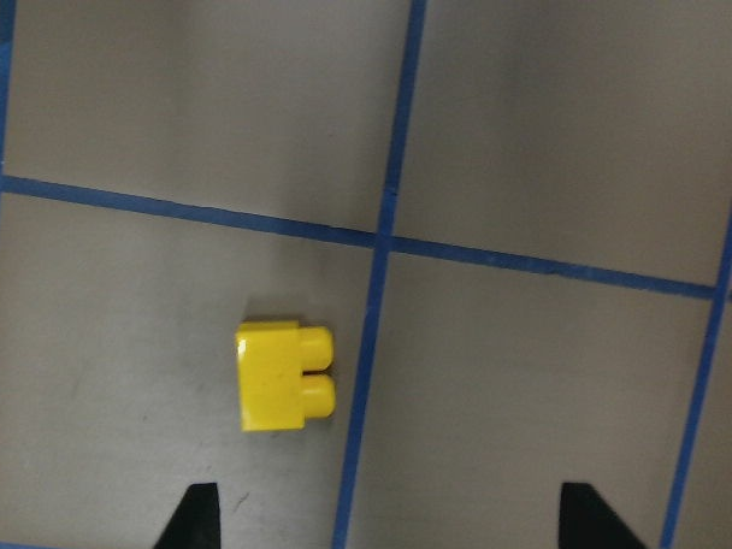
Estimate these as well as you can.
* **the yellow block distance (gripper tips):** 179 mm.
